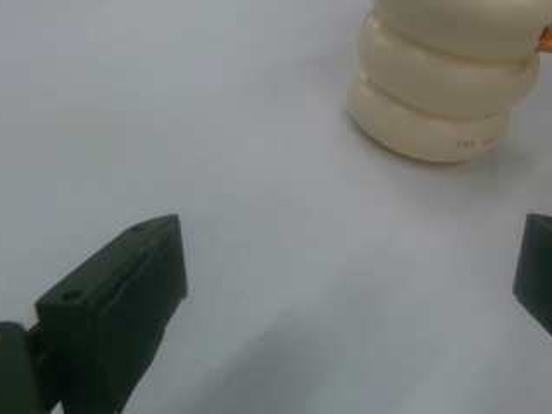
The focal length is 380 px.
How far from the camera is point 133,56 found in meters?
0.28

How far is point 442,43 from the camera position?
0.17m

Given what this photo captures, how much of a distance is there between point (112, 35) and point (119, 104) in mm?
96

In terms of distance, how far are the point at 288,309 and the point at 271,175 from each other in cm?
7.9

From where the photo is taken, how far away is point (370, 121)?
216 millimetres

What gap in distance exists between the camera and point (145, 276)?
0.07 m

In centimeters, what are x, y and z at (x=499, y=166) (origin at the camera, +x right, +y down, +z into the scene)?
(14.0, -2.6, 22.2)

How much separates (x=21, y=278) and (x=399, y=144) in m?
0.19

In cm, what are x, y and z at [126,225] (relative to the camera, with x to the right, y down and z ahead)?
(-6.7, 0.8, 17.6)

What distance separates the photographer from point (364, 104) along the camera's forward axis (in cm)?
21.7

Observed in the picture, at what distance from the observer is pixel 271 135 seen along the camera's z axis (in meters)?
0.23

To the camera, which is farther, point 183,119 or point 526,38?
point 183,119

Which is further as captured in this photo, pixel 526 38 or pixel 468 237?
pixel 468 237

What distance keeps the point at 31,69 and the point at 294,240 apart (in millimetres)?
211

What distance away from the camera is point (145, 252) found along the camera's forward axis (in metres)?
0.07

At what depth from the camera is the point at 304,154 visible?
217mm

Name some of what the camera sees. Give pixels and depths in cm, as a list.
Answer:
- cup (442, 85): 17.7 cm

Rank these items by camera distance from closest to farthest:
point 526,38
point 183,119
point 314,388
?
point 314,388 < point 526,38 < point 183,119
